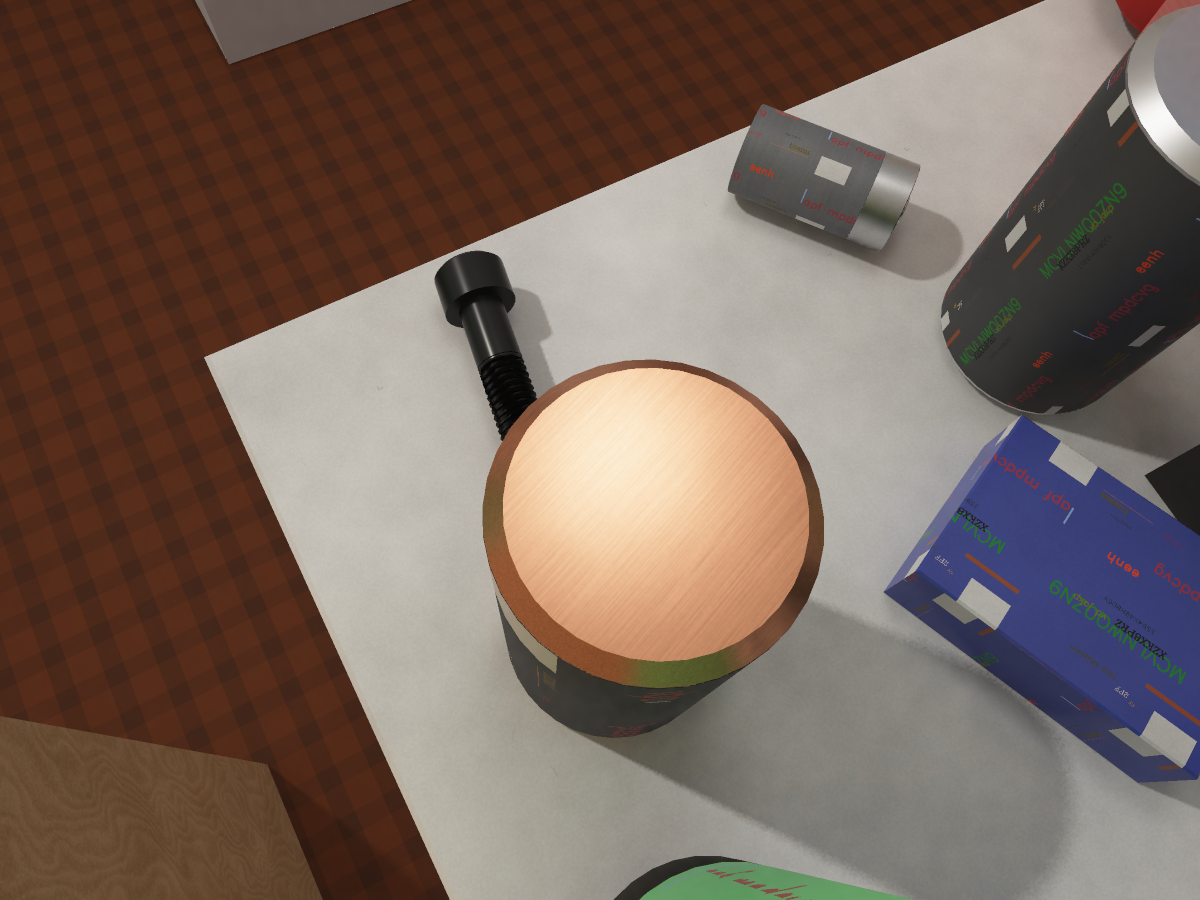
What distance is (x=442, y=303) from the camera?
30.6 cm

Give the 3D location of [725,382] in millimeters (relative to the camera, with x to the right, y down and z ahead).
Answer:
(25, -14, 183)

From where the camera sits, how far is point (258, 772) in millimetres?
959

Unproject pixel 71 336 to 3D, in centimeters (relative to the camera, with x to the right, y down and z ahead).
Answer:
(-69.5, -14.9, 118.9)

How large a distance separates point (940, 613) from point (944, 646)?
0.057 ft

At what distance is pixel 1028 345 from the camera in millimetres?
287

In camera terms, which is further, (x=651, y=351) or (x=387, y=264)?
(x=387, y=264)

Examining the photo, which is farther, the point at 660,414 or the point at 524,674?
the point at 524,674

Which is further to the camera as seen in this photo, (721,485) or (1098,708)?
(1098,708)

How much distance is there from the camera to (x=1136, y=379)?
32.8 centimetres

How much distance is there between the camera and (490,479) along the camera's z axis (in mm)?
174

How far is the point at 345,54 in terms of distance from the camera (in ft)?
4.570

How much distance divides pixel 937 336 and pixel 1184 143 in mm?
122

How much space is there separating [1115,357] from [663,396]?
175mm

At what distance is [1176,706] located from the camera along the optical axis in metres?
0.255

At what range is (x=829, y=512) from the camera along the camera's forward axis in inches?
11.88

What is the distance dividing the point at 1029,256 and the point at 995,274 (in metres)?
0.019
